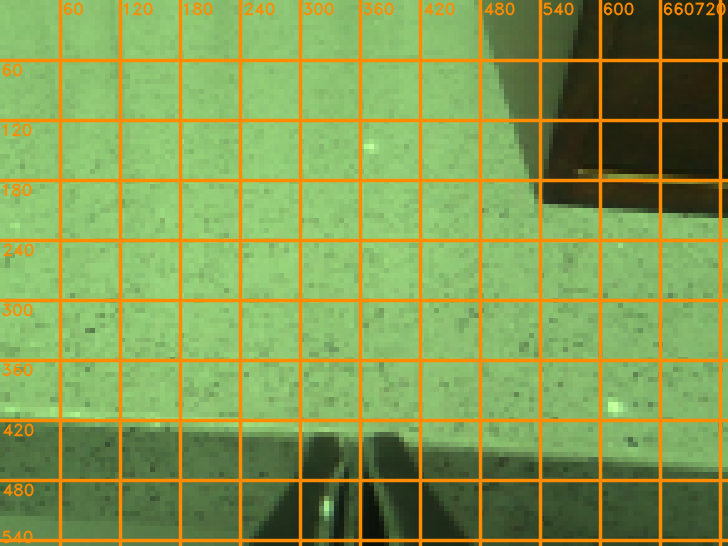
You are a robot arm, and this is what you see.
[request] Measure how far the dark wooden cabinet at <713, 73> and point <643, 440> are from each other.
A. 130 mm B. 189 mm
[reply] A
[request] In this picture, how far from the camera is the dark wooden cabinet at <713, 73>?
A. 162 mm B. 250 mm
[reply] B
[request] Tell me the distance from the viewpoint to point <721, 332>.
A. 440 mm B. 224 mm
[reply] B
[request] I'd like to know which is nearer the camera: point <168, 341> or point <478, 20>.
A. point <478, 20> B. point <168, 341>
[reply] B
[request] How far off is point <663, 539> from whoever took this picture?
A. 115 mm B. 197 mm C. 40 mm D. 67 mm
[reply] B
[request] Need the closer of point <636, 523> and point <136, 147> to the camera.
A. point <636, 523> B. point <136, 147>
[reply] A
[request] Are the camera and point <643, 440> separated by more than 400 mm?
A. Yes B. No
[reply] B
